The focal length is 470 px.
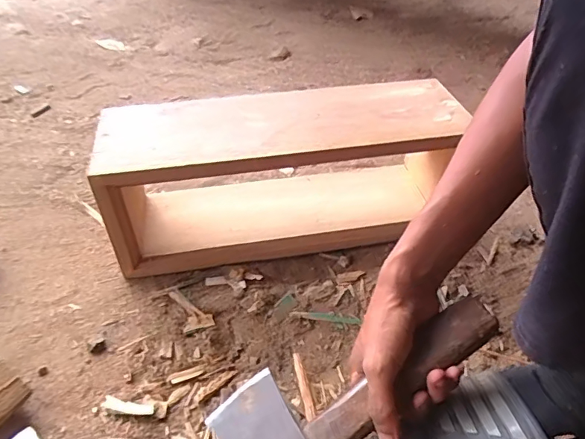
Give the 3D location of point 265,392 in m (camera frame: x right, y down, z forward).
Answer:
(-0.023, 0.148, 0.406)

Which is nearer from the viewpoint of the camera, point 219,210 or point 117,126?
point 117,126

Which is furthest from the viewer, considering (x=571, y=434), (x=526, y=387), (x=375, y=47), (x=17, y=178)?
(x=375, y=47)

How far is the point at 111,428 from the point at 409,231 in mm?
308

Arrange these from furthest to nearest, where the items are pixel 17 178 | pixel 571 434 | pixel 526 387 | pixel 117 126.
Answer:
1. pixel 17 178
2. pixel 117 126
3. pixel 526 387
4. pixel 571 434

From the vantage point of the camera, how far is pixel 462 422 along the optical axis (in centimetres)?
37.1

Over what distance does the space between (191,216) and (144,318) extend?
136 millimetres

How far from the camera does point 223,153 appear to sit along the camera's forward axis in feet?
1.51

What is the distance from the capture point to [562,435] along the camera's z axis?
352mm

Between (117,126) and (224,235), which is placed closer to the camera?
(117,126)

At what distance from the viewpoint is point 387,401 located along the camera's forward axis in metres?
0.35

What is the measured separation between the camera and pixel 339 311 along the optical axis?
0.52 m

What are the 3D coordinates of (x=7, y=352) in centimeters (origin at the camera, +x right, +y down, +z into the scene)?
(-27.8, 13.0, 46.2)

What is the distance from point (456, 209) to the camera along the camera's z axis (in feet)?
1.17

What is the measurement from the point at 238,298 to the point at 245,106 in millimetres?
214

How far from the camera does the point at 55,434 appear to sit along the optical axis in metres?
0.41

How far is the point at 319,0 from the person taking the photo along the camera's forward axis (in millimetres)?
1253

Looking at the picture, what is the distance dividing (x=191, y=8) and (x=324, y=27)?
326 mm

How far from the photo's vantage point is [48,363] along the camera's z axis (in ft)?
1.51

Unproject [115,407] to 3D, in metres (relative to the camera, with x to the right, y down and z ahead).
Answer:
(-0.159, 0.168, 0.424)

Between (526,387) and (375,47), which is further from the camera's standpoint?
(375,47)

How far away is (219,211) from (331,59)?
53.3 centimetres

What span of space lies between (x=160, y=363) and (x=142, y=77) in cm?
60.2
